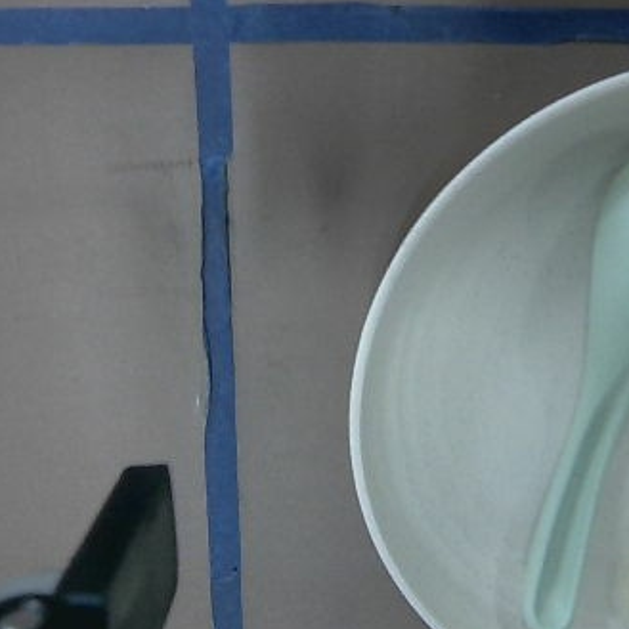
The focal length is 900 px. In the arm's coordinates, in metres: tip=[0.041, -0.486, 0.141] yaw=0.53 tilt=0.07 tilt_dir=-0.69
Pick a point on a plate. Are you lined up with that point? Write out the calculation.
Plate: at (471, 343)
Where the gripper would land: (414, 309)
Error right in the picture: about 0.017 m
Error up in the picture: about -0.014 m
Picture right, in the arm's axes = (cos(yaw), sin(yaw)) = (cos(0.53), sin(0.53)) = (0.863, 0.506)
Picture up, in the arm's axes = (-sin(yaw), cos(yaw)) = (-0.506, 0.863)
Move = error right * picture right + error up * picture up = 0.017 * (0.863, 0.506) + (-0.014) * (-0.506, 0.863) = (0.022, -0.003) m
Goal = tip + move = (0.041, -0.486) + (0.022, -0.003) = (0.063, -0.489) m
Distance to move = sqrt(0.022^2 + (-0.003)^2) = 0.022 m
Lined up (within 0.02 m)? 0.022 >= 0.02, so no
